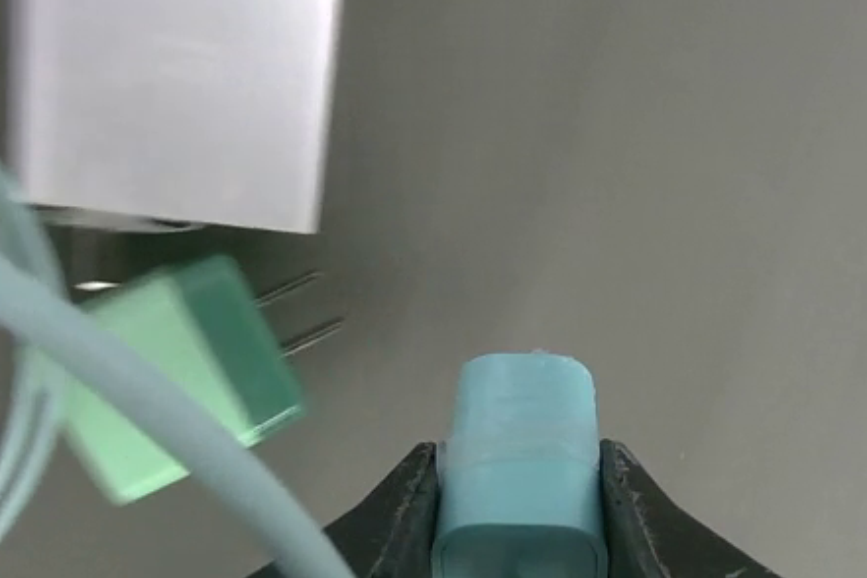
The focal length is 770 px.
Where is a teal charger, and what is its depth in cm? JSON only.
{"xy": [520, 529], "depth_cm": 11.6}
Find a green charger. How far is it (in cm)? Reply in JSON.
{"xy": [193, 321], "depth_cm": 15.7}
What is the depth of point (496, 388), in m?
0.137
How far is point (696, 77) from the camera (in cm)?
21.9
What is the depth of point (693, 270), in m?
0.236
